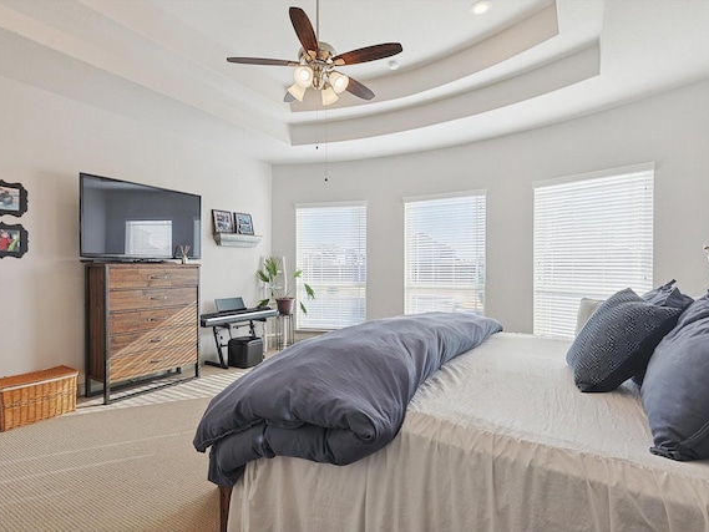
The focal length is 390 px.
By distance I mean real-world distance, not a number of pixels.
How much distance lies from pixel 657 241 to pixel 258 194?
4.60m

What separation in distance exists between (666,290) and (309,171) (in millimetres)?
4536

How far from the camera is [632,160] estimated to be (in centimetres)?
367

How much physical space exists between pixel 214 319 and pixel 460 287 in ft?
9.72

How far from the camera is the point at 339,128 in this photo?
15.4 ft

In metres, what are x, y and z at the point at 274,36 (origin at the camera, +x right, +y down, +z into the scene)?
(-0.70, -2.00, 3.37)

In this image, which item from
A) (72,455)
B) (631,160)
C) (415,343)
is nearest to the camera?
(415,343)

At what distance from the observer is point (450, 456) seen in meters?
1.20

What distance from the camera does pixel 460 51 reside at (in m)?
3.65

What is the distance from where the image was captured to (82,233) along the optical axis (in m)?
3.29

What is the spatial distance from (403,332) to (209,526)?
4.16 feet

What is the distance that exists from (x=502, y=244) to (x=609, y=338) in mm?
3050

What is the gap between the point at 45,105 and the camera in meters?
3.24

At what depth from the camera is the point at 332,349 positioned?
60.5 inches

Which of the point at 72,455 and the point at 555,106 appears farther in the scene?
the point at 555,106

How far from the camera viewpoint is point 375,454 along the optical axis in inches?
50.0

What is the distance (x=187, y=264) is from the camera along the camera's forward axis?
4043 mm

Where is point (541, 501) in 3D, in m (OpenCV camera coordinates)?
(0.51, 0.64, 1.08)

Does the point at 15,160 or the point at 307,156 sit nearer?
the point at 15,160

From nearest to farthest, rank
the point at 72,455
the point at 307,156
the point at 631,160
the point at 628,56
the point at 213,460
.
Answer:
the point at 213,460 < the point at 72,455 < the point at 628,56 < the point at 631,160 < the point at 307,156

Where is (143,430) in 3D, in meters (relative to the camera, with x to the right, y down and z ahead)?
(-1.53, 1.20, 2.77)

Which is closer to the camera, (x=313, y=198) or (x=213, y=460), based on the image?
(x=213, y=460)

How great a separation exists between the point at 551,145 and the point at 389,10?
7.42 feet
